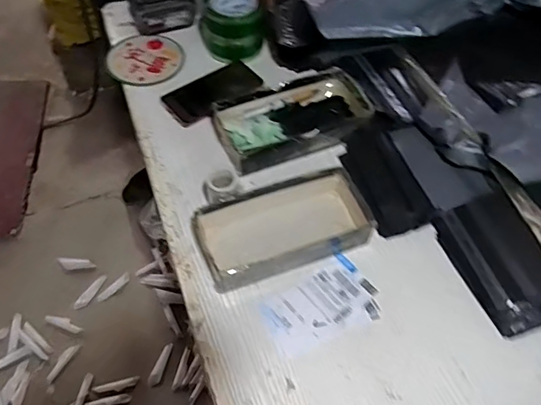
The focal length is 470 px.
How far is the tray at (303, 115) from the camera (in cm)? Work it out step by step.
Edges: (223, 147), (364, 92)
Physical size: about 23.1 cm
Apparent size = sqrt((364 - 223)^2 + (147 - 92)^2) = 151 px
Distance = focal length * physical size / apparent size = 470 * 23.1 / 151 = 71.9 cm
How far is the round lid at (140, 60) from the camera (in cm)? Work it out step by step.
Edges: (105, 62), (184, 59)
Physical size: about 13.9 cm
Apparent size = sqrt((184 - 105)^2 + (62 - 59)^2) = 79 px
Distance = focal length * physical size / apparent size = 470 * 13.9 / 79 = 82.7 cm
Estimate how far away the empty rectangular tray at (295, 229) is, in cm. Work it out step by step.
Edges: (203, 254), (363, 198)
Physical size: about 22.3 cm
Apparent size = sqrt((363 - 203)^2 + (254 - 198)^2) = 170 px
Distance = focal length * physical size / apparent size = 470 * 22.3 / 170 = 61.7 cm
